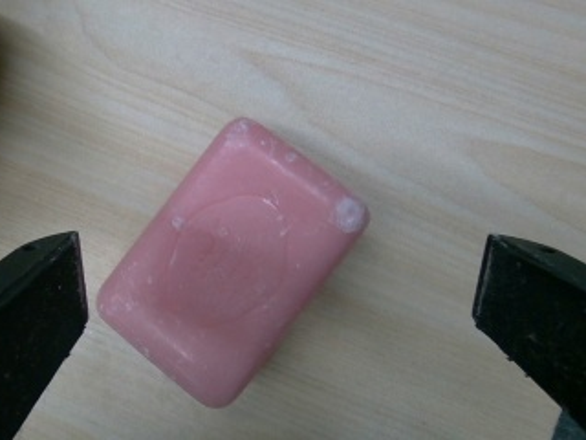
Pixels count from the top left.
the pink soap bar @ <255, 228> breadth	5 cm
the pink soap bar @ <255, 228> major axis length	7 cm
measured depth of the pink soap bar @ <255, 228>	11 cm
